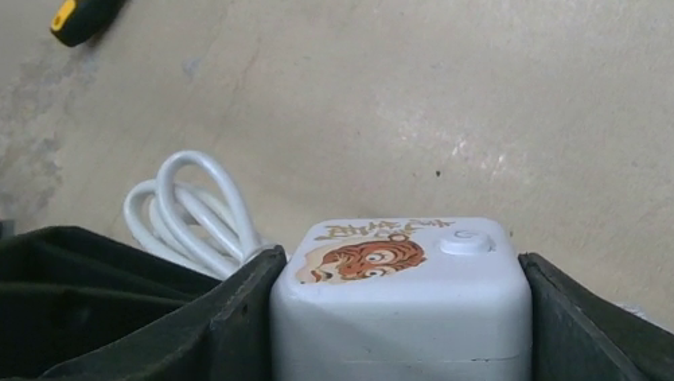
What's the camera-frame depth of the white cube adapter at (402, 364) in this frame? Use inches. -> The camera is 4.5 inches from the white cube adapter at (402, 364).
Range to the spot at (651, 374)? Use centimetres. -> I'd estimate 6.8 centimetres.
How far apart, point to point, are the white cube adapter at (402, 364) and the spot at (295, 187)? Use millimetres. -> Looks like 252 millimetres.
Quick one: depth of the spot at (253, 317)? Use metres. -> I'd estimate 0.118 metres.
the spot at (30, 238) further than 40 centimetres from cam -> nope
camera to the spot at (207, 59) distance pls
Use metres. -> It's roughly 0.411 metres from the lens.
